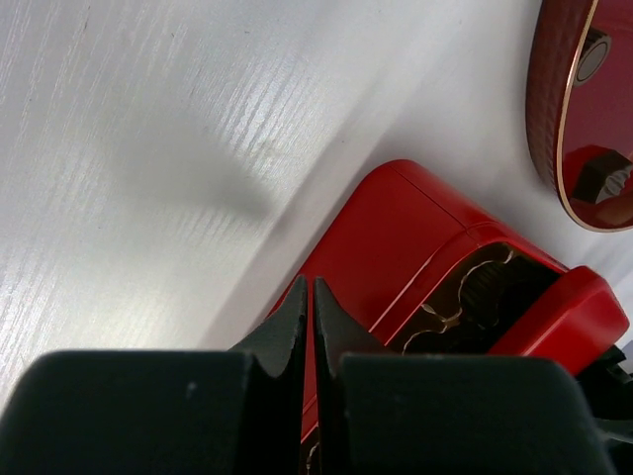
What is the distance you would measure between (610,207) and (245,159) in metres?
0.26

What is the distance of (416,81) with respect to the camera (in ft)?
0.50

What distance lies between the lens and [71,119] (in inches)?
4.30

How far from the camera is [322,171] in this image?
0.516 feet

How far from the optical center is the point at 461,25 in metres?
0.15

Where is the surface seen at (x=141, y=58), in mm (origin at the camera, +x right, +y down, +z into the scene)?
(-50, -51, 108)

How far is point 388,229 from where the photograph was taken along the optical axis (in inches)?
5.92

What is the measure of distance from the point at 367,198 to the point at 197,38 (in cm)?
8.6

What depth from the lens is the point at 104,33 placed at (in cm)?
10.2

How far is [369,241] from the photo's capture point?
0.509 feet

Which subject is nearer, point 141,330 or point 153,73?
point 153,73

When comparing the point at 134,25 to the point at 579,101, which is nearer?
the point at 134,25

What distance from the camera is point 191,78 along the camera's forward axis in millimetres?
117

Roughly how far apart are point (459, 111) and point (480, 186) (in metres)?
0.05

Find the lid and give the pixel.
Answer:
(584, 307)

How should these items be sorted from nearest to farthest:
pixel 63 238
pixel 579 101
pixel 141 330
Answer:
pixel 63 238 → pixel 141 330 → pixel 579 101

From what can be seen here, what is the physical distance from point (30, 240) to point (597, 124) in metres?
0.28

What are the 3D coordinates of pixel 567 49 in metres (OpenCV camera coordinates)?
(0.097, -0.074, 0.149)
